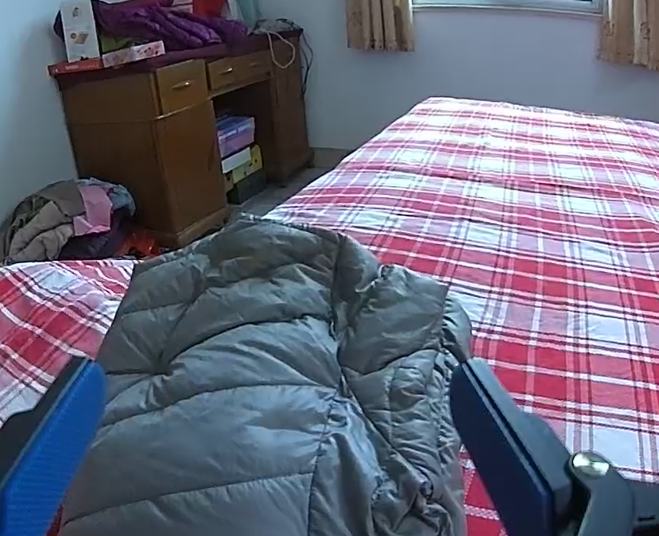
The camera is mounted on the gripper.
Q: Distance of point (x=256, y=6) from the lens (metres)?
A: 2.217 m.
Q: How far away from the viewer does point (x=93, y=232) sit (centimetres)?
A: 152.8 cm.
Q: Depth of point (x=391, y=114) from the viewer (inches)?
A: 89.1 in.
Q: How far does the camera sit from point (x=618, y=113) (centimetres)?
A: 179.2 cm.
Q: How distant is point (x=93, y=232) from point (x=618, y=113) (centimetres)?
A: 216.4 cm.
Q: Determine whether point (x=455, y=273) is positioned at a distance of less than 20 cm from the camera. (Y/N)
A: N.
